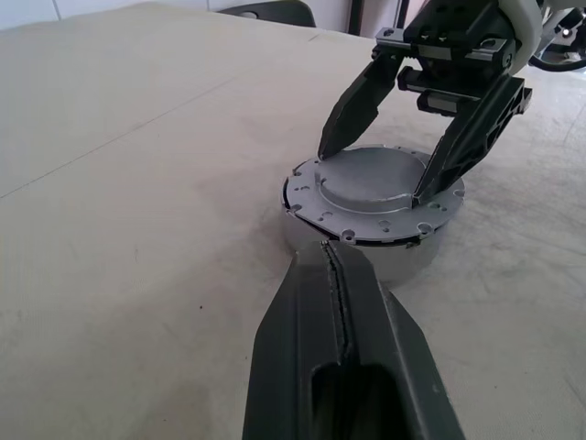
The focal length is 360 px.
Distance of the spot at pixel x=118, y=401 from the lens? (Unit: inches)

5.5

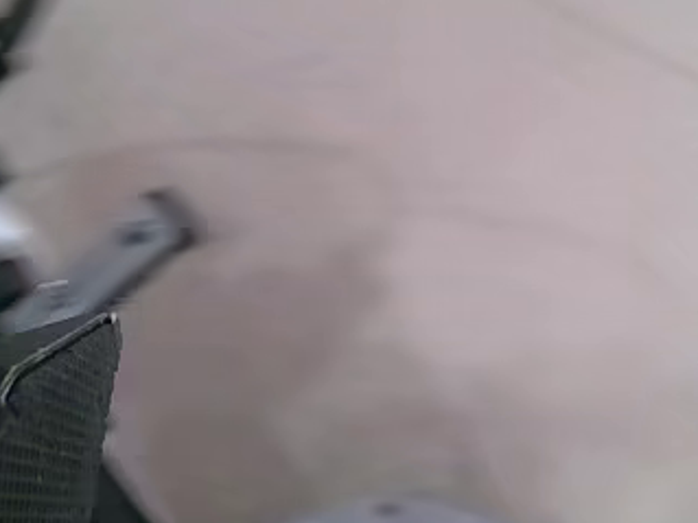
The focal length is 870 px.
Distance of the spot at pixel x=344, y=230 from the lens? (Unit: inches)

11.1

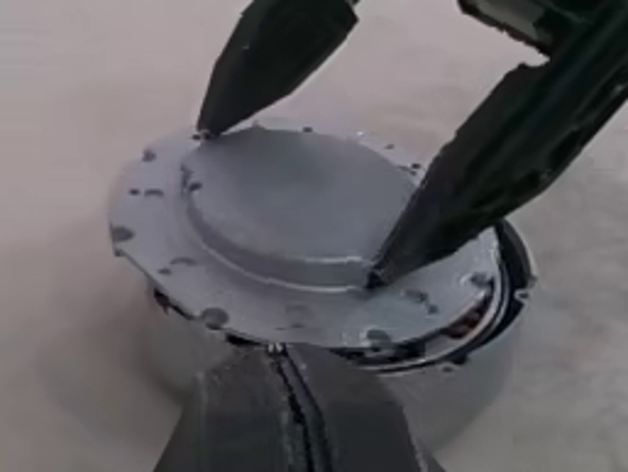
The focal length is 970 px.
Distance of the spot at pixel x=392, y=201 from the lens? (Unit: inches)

9.1

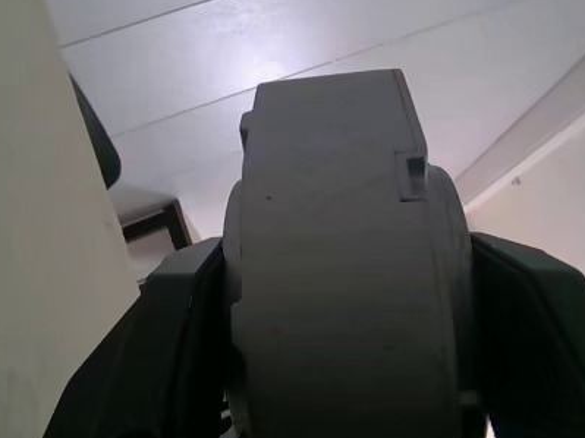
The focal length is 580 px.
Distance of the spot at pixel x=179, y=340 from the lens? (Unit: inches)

2.8

